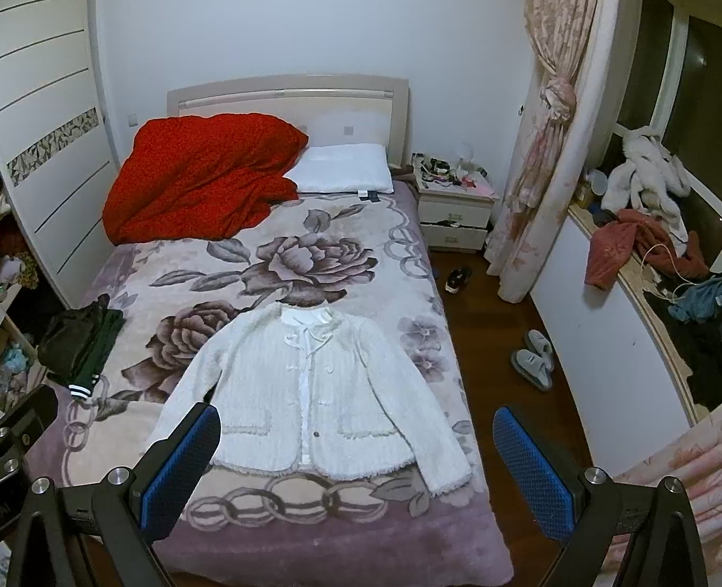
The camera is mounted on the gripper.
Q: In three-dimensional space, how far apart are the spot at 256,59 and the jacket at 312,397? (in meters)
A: About 1.776m.
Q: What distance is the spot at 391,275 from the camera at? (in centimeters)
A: Maybe 118.7cm.
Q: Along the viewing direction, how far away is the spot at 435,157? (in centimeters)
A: The camera is 191.3cm from the spot at 435,157.
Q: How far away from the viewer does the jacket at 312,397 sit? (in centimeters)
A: Close to 79.0cm.
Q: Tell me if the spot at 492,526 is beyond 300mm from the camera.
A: yes
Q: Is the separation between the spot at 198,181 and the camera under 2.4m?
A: yes
